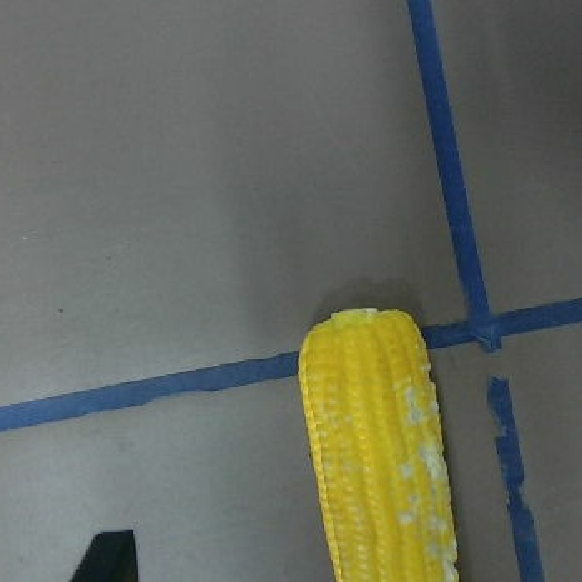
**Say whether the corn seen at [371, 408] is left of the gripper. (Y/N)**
N

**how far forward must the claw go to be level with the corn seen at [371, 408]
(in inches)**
4.9 in

